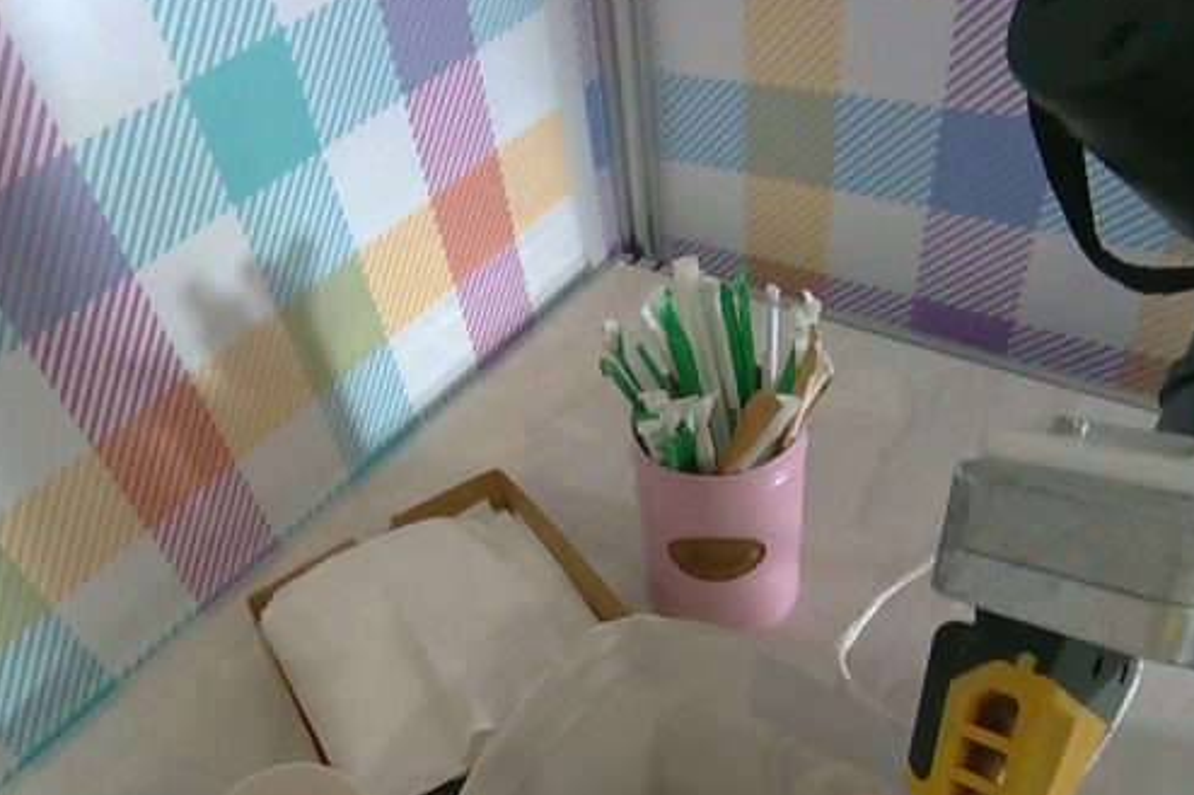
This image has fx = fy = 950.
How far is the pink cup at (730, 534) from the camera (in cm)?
58.1
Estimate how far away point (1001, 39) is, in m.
0.687
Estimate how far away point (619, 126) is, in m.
0.933
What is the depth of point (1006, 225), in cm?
77.1
